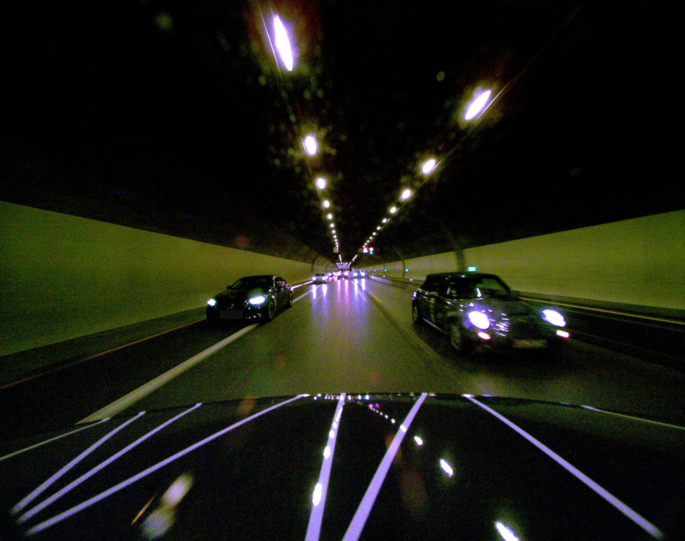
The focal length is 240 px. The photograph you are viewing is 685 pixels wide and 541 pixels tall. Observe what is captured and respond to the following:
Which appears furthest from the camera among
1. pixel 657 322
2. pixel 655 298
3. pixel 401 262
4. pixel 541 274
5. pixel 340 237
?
pixel 340 237

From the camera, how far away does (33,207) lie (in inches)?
199

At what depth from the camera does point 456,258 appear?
70.9 feet

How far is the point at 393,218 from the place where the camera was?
26671 millimetres

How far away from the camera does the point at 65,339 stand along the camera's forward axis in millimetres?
5550

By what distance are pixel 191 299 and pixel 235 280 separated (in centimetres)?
445

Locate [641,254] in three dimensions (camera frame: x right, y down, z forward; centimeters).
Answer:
(1005, -63, 813)

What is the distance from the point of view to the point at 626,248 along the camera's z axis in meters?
8.53

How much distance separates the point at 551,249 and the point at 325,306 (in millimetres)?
11231

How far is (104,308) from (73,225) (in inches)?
89.1

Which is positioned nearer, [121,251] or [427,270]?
[121,251]

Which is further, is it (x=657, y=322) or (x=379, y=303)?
(x=379, y=303)

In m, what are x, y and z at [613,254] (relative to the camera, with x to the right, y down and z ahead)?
(10.05, -0.70, 8.96)

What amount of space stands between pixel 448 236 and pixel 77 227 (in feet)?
71.4

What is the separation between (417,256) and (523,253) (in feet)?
62.3

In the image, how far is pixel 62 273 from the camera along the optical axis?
5.80 m

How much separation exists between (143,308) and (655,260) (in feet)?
54.8

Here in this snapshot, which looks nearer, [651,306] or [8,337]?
[8,337]

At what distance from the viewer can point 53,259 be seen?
5624 mm

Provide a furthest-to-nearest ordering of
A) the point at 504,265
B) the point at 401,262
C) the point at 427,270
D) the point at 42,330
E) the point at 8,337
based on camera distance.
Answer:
the point at 401,262
the point at 427,270
the point at 504,265
the point at 42,330
the point at 8,337

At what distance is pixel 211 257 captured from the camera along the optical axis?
39.5 feet

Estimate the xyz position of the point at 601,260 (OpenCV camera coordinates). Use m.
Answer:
(10.06, -0.51, 9.40)

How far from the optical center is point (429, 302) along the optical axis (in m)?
6.00
